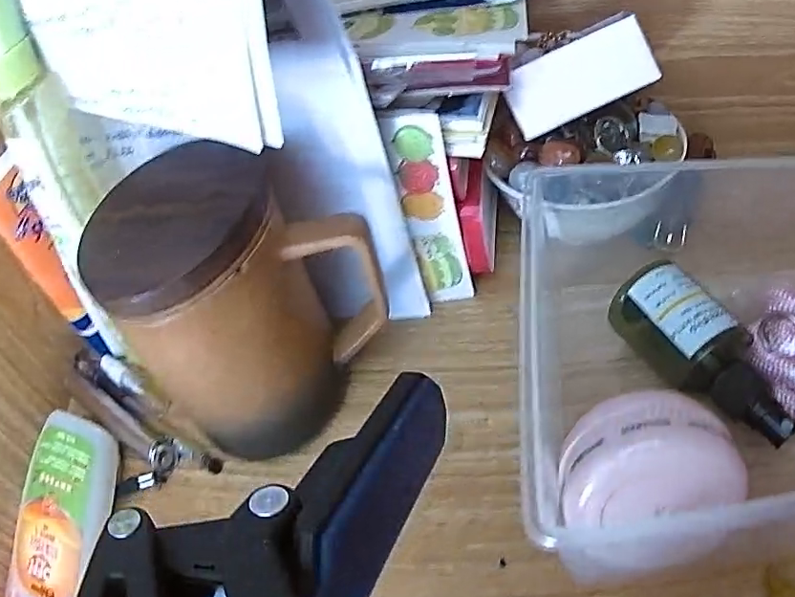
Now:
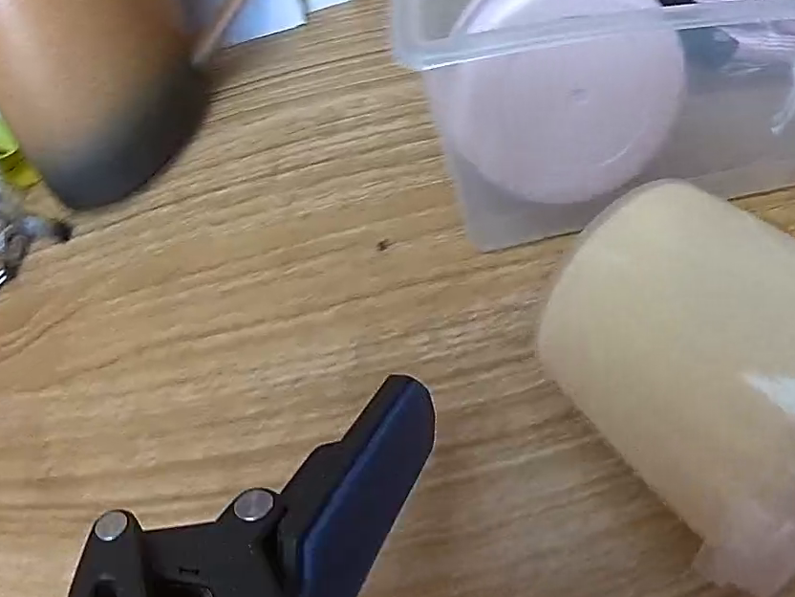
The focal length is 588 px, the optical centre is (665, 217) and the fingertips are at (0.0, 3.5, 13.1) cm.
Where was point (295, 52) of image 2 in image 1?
[424, 348]
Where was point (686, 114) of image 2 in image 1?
[744, 511]
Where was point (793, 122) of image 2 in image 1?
out of view
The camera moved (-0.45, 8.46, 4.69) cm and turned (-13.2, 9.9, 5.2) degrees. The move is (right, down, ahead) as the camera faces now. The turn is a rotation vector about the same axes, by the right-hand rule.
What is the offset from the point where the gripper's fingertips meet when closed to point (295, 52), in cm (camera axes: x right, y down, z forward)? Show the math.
In image 1: (424, 348)
Lens distortion: too large to triangulate
Depth ≈ 20.1 cm
Right of the camera ≈ -15.3 cm
Down from the camera ≈ -6.8 cm
Offset = (right, down, depth) - fingertips = (-15.3, -6.8, 20.1) - (0.0, 3.5, 13.1) = (-15.3, -10.3, 7.0) cm
Between the fingers? no
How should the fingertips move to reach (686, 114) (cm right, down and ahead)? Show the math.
In image 1: (744, 511)
Lens distortion: too large to triangulate
Depth ≈ 14.1 cm
Right of the camera = (x - centre x) × depth / focal length = (686 - 665) × 14.1 / 588 = 0.5 cm
Down from the camera = (y - centre y) × depth / focal length = (114 - 217) × 14.1 / 588 = -2.5 cm
Offset = (right, down, depth) - fingertips = (0.5, -2.5, 14.1) - (0.0, 3.5, 13.1) = (0.5, -6.0, 1.0) cm
Between the fingers? no
